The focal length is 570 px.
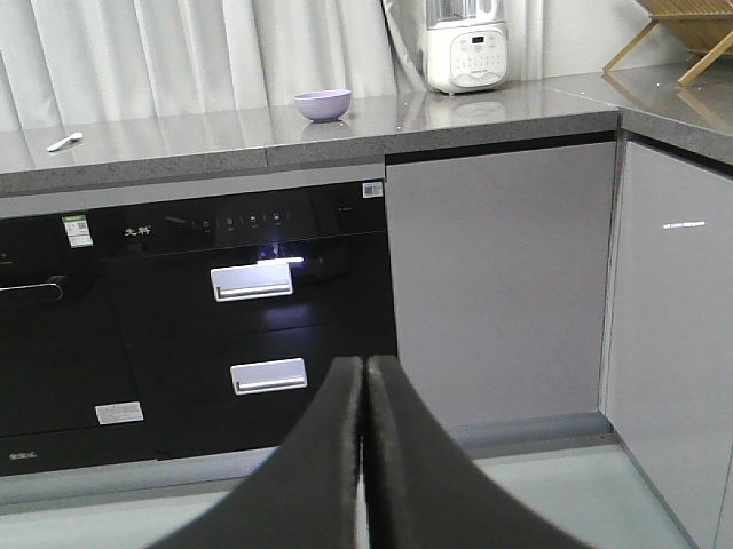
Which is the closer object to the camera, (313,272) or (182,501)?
(313,272)

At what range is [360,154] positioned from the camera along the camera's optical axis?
1096 mm

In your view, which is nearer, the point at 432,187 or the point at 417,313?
the point at 432,187

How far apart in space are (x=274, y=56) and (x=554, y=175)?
0.915 metres

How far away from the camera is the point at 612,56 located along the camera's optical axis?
166.6 centimetres

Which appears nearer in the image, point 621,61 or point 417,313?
point 417,313

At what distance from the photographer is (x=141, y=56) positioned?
1625 millimetres

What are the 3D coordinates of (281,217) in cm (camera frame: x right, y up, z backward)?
(-17.4, 7.9, -115.6)

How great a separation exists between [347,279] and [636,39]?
110.9cm

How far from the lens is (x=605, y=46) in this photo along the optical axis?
5.433 feet

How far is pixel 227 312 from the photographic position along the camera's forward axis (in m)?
1.228

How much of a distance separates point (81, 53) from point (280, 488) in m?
1.835

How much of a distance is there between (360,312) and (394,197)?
27.2 centimetres

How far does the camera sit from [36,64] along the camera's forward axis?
1608 mm

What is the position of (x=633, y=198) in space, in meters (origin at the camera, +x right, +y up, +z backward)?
(0.506, 0.111, -1.092)

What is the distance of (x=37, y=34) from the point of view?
62.33 inches

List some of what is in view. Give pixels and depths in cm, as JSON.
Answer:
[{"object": "wooden rack", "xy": [685, 36], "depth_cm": 150.8}, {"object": "plain grey cabinet door", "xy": [494, 287], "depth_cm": 123.4}, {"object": "curtain", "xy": [206, 58], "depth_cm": 162.1}, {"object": "white blender", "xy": [465, 52], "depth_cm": 144.2}, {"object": "black built-in appliance", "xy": [172, 342], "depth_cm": 124.8}, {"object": "bowl", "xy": [322, 104], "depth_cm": 125.2}]

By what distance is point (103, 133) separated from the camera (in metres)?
1.451
